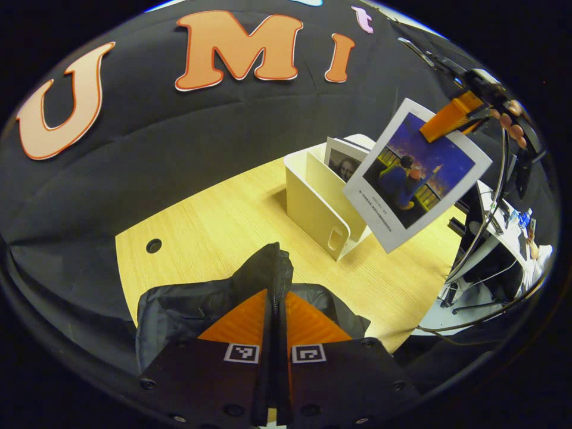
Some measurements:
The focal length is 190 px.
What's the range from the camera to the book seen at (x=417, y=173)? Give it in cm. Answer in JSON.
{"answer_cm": 21.3}
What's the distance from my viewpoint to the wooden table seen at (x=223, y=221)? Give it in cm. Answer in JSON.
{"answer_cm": 51.6}
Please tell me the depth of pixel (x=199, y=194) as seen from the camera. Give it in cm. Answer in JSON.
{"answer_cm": 59.0}
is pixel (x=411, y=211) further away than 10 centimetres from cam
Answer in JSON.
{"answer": true}
